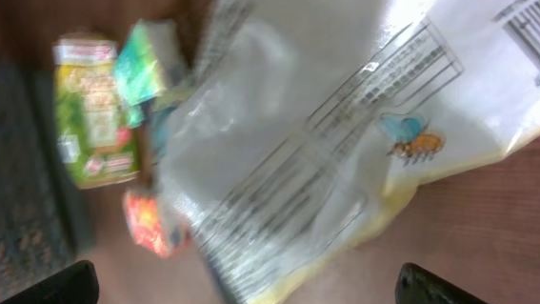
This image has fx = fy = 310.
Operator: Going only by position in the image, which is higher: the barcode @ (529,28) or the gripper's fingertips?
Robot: The barcode @ (529,28).
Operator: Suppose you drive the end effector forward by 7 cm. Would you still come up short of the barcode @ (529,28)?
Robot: No.
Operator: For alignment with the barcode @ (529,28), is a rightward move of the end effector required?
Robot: Yes.
